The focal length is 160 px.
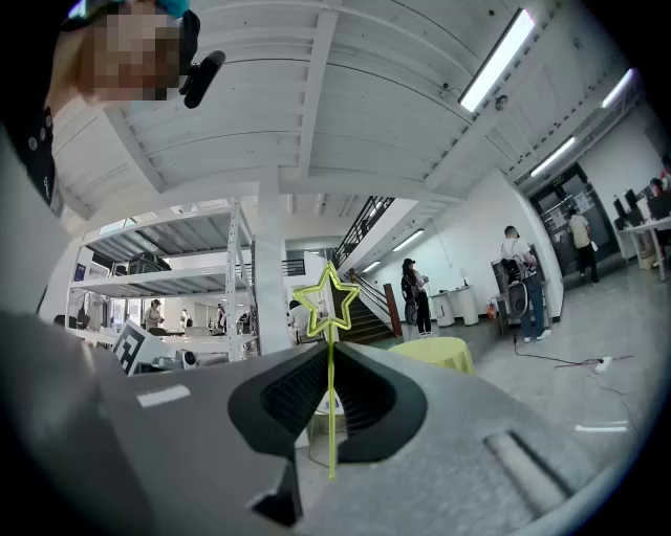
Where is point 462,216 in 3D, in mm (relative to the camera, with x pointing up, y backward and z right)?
(1025, -2688, 2683)

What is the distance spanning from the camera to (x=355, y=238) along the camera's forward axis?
18.442ft

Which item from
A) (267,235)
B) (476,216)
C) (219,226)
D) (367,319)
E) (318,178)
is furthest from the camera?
(367,319)

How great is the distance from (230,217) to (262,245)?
39.6 cm

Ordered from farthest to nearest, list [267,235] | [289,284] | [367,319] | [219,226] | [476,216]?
1. [289,284]
2. [367,319]
3. [476,216]
4. [267,235]
5. [219,226]

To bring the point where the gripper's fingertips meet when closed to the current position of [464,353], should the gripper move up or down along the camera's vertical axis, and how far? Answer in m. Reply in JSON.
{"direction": "down", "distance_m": 0.477}

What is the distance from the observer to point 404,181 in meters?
2.158

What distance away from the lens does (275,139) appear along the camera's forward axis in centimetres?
133.8

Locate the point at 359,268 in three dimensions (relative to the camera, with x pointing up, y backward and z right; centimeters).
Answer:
(-12.7, -595.7, 94.6)

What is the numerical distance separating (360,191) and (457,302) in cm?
307.9

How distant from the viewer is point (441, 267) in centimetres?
338.8

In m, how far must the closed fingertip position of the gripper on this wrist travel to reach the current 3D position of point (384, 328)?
3.987

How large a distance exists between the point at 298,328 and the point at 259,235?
5.898 feet

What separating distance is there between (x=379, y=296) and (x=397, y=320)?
3.514 ft

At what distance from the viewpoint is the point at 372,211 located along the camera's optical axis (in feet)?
14.031

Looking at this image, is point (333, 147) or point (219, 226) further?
point (333, 147)

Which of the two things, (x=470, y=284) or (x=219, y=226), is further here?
(x=470, y=284)

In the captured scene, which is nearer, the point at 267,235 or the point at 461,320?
the point at 267,235

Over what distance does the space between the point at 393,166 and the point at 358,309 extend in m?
3.571

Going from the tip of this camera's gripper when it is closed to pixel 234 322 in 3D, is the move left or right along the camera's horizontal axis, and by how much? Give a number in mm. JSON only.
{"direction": "left", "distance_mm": 494}

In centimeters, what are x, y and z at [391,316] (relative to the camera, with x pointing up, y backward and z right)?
(-119.4, -344.3, 132.7)

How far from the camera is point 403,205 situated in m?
2.775

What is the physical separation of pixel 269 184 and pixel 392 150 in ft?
5.069

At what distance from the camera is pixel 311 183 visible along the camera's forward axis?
177.2cm

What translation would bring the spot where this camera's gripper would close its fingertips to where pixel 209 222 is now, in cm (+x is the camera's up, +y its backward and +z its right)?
(36.3, -84.3, -89.7)

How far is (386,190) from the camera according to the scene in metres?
2.076

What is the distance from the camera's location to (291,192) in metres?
1.826
